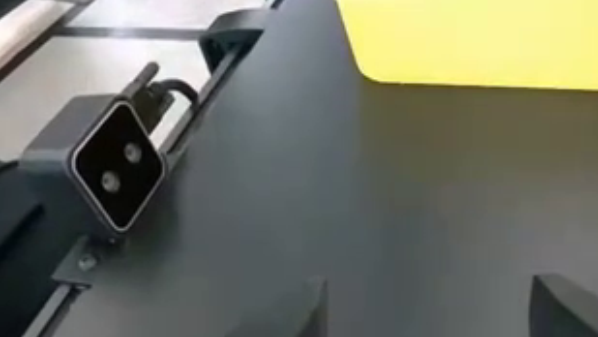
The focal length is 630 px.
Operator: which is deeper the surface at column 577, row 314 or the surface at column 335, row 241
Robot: Between the surface at column 335, row 241 and the surface at column 577, row 314, the one that lies farther from the camera is the surface at column 335, row 241.
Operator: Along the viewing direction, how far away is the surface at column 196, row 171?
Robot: The depth at the surface at column 196, row 171 is 30.1 cm.
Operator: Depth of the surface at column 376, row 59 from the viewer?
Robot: Along the camera's viewing axis, the surface at column 376, row 59 is 31.0 cm out.
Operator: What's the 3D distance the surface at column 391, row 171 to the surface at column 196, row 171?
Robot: The surface at column 391, row 171 and the surface at column 196, row 171 sit about 9.2 cm from each other.
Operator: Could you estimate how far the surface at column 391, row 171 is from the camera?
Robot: Along the camera's viewing axis, the surface at column 391, row 171 is 27.3 cm out.
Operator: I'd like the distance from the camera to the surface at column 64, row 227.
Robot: The surface at column 64, row 227 lies at roughly 26.9 cm from the camera.
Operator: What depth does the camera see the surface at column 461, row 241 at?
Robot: From where the picture was taken, the surface at column 461, row 241 is about 23.6 cm away.
